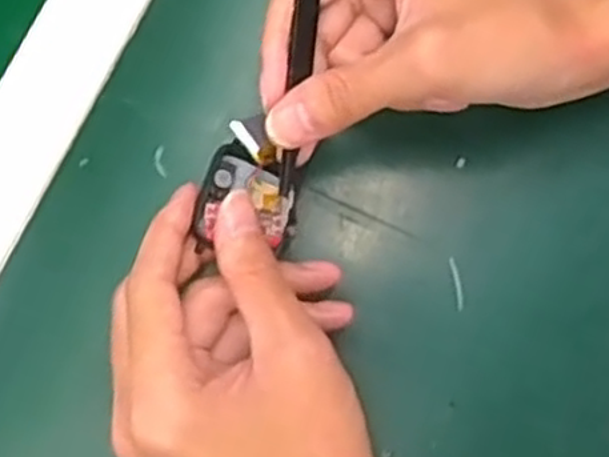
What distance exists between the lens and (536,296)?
0.379 meters

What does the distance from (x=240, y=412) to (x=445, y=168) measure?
0.149m

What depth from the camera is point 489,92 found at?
320 mm

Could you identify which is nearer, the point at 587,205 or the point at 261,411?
the point at 261,411

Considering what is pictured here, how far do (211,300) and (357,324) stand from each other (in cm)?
7.0

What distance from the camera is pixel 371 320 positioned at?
0.379m

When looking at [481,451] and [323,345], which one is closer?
[323,345]

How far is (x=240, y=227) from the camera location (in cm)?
32.9

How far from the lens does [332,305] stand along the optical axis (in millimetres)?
356

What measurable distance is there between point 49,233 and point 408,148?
159 millimetres

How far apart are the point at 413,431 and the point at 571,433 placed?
0.214 feet

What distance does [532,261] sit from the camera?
0.382 metres

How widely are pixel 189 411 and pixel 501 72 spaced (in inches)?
6.30

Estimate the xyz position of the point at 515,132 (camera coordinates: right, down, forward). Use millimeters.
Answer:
(93, -42, 388)

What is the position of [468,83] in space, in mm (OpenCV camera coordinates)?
(59, -52, 315)

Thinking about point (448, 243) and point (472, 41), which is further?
point (448, 243)

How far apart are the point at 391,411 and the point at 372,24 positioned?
16.0 centimetres

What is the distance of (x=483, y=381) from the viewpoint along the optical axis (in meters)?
0.373

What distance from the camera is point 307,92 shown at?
325 mm

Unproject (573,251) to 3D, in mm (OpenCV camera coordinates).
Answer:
(117, 10, 382)

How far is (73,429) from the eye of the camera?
375mm
